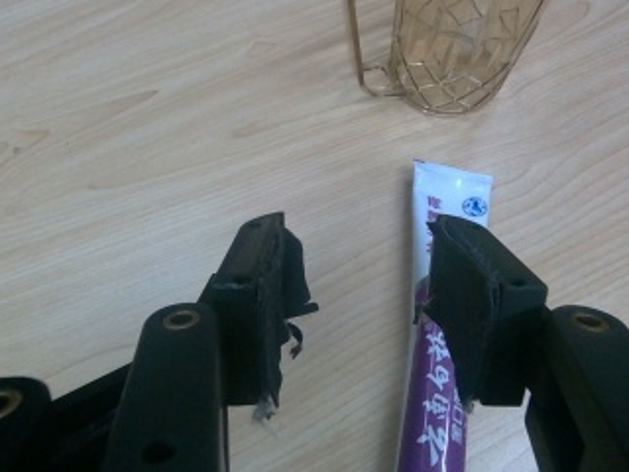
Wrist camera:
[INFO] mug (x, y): (449, 54)
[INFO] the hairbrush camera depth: no hairbrush in view
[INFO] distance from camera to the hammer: no hammer visible
